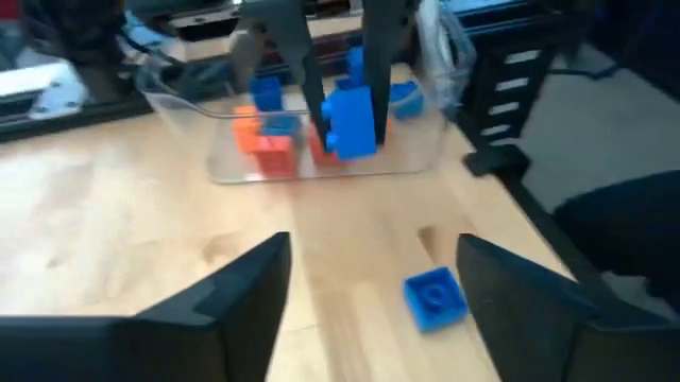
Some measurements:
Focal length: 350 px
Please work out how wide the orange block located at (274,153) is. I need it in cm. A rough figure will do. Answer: 4 centimetres
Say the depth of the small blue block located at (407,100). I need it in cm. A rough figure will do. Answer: 38 centimetres
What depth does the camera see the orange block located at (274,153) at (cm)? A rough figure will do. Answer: 31 centimetres
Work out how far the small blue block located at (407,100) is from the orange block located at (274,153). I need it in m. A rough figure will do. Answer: 0.16 metres
